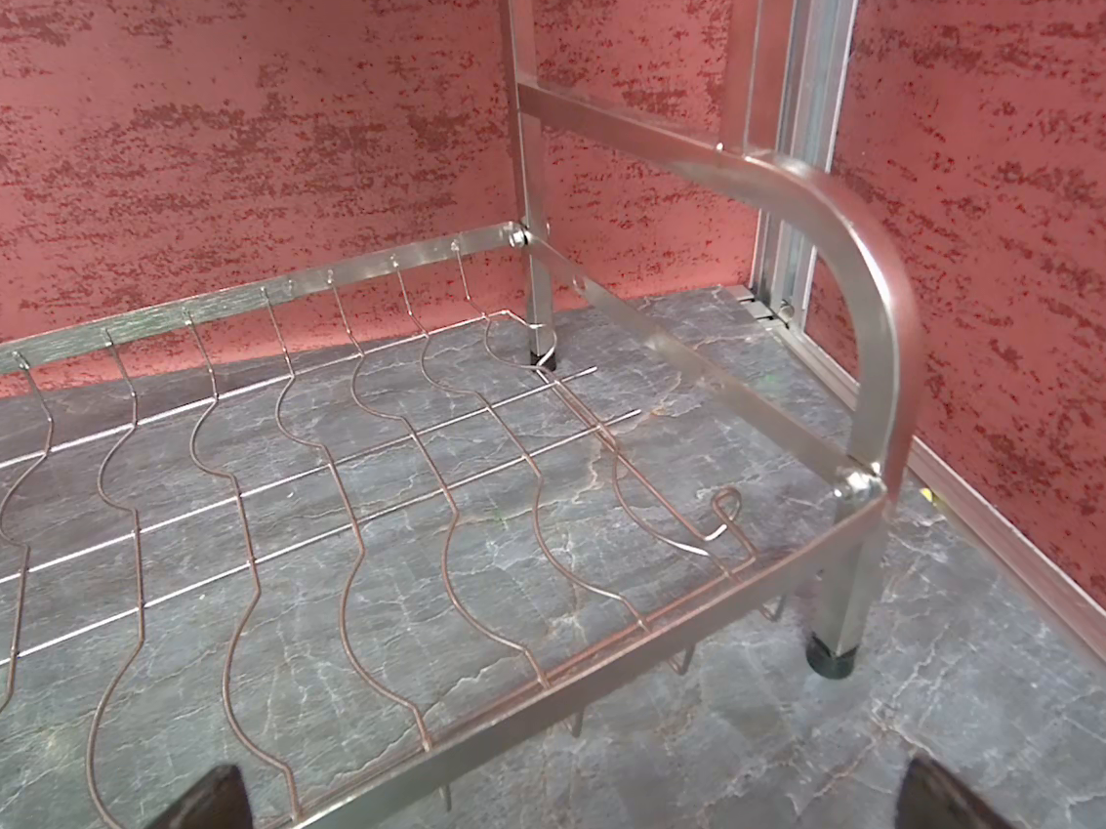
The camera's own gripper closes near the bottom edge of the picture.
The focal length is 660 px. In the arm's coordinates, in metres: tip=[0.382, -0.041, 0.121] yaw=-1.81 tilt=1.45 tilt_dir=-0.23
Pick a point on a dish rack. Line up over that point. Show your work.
Dish rack: at (484, 391)
Going straight down, the gripper lands: below the picture
Offset right in the picture ≈ -0.049 m
Offset up in the picture ≈ 0.286 m
Picture right, in the arm's axes = (cos(yaw), sin(yaw)) = (cos(-1.81), sin(-1.81)) = (-0.237, -0.972)
Picture up, in the arm's axes = (-sin(yaw), cos(yaw)) = (0.972, -0.237)
Move = offset right × picture right + offset up × picture up = -0.049 × (-0.237, -0.972) + 0.286 × (0.972, -0.237) = (0.290, -0.020) m
Goal = tip + move = (0.382, -0.041) + (0.290, -0.020) = (0.672, -0.061) m
Length of the move = √(0.290² + (-0.020)²) = 0.291 m
Lined up already (within 0.02 m)? 0.291 ≥ 0.02, so no
